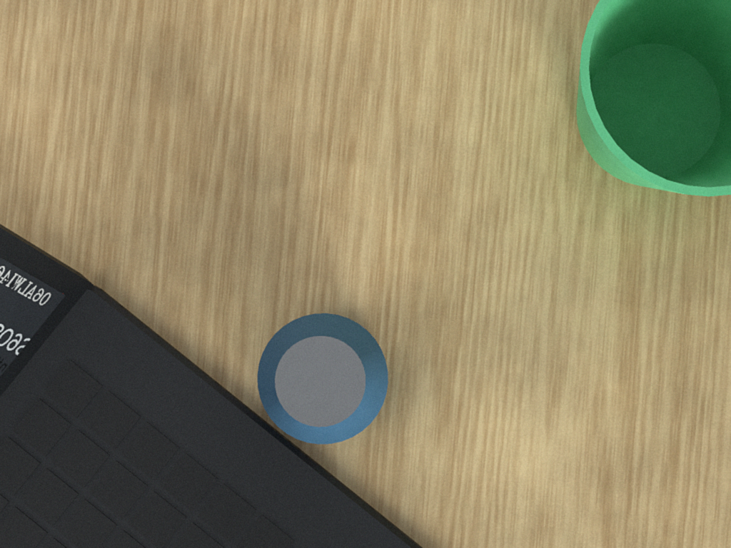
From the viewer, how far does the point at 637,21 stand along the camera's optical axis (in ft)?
2.021

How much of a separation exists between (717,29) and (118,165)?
0.236 metres

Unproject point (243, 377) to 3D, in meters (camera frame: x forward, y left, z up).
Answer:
(0.650, 0.048, -0.041)

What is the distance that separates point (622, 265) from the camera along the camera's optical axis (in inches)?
25.67

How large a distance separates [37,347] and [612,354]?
224mm

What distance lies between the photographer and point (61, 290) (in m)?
0.628

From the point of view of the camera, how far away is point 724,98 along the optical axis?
644 millimetres

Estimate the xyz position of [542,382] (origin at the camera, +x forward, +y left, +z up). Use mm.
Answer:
(650, -69, -43)

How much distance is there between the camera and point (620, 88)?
0.650m

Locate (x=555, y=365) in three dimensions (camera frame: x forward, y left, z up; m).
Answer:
(0.651, -0.075, -0.036)

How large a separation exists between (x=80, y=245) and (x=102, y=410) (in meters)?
0.067

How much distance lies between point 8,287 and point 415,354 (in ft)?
0.523

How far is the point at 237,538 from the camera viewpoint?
63.6 cm

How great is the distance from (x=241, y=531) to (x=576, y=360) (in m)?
0.147

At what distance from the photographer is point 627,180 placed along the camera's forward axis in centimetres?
62.1

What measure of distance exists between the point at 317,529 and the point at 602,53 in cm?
21.2

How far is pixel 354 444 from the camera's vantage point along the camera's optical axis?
25.57 inches

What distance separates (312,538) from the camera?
0.636 metres
